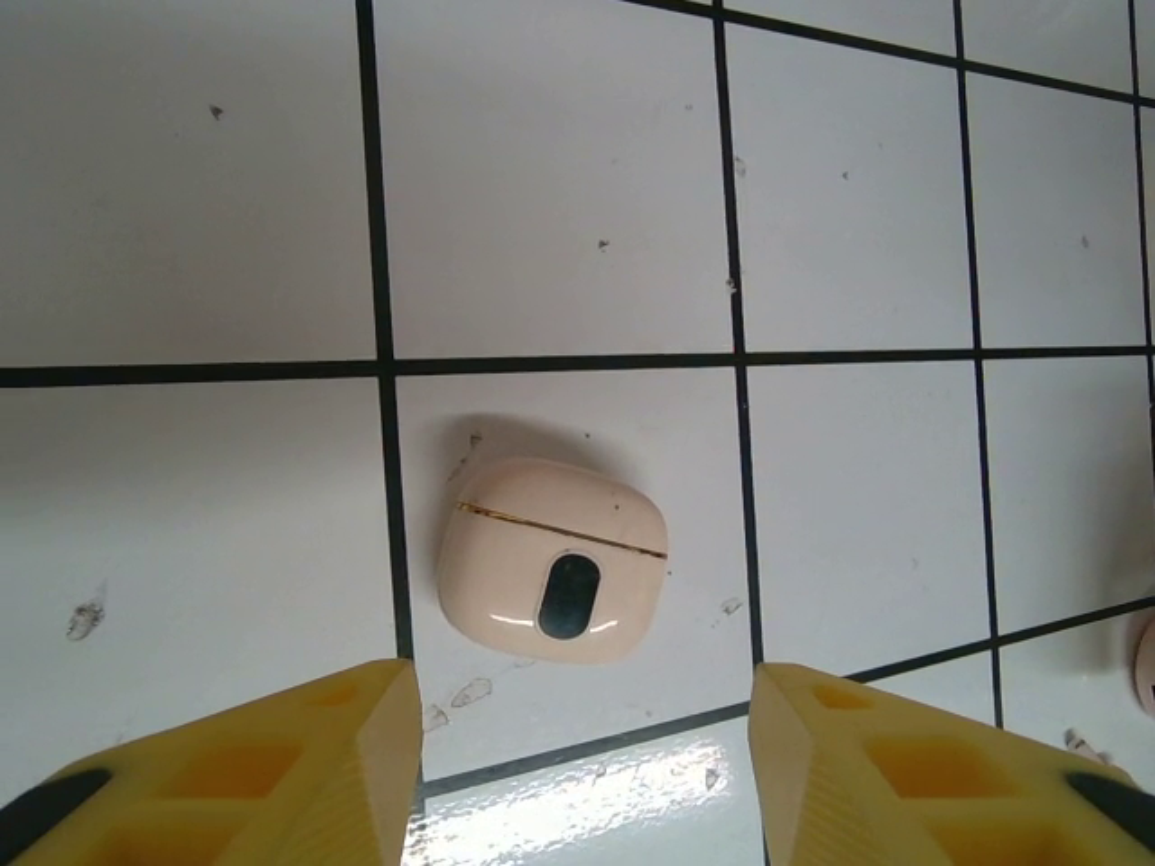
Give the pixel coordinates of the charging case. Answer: <554, 581>
